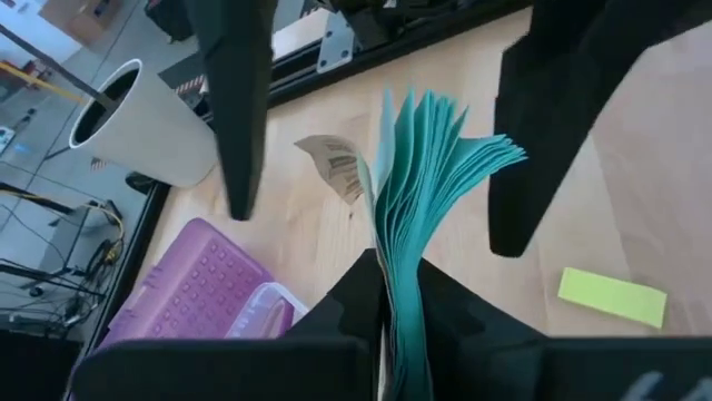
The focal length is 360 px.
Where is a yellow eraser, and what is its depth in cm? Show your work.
Pixel: (631, 301)
Opposite edges: (608, 312), (618, 280)
Apparent size = √((618 - 608)² + (312 - 280)²) = 34 px
Physical size ≈ 1.9 cm
Distance from the camera = focal length × physical size / apparent size = 360 × 1.9 / 34 = 20.1 cm
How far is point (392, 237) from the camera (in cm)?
8.0
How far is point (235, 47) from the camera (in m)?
0.079
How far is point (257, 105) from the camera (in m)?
0.085
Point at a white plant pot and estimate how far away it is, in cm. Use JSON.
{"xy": [154, 138], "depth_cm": 43.6}
